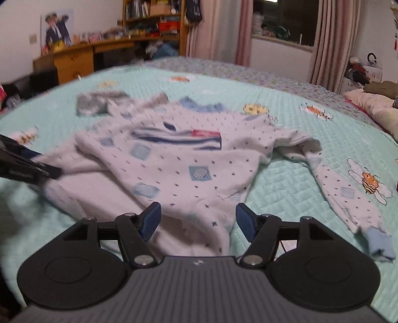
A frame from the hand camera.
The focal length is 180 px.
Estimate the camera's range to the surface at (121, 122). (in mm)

340

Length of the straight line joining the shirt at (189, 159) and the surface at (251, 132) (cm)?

13

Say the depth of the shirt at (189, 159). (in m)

0.26

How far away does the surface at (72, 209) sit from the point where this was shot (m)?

0.17

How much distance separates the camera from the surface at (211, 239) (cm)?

16

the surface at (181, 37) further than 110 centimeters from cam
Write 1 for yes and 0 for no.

1

